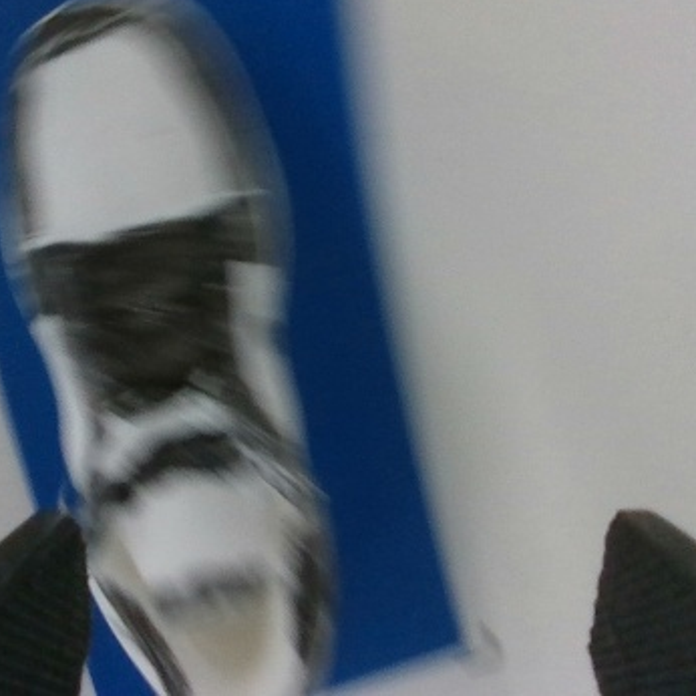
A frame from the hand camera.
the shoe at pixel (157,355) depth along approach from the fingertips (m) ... 0.06
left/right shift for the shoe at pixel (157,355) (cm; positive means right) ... -3
